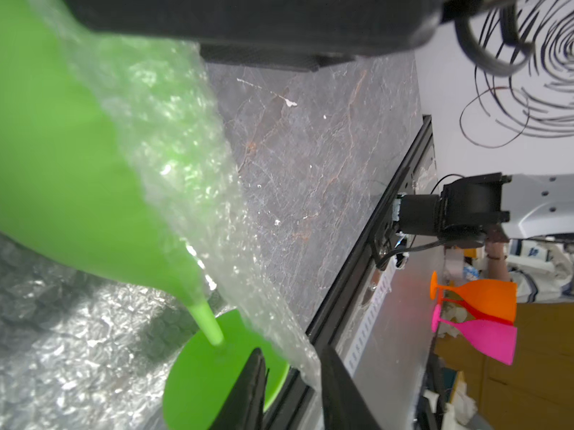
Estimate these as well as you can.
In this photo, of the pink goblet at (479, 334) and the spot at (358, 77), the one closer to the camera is the spot at (358, 77).
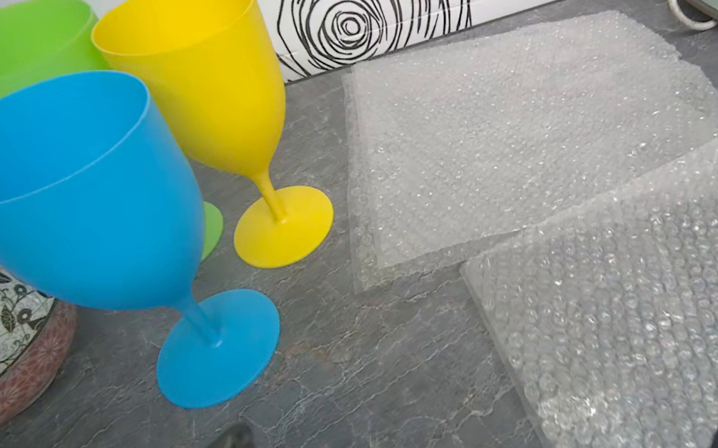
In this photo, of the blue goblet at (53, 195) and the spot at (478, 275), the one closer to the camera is the blue goblet at (53, 195).
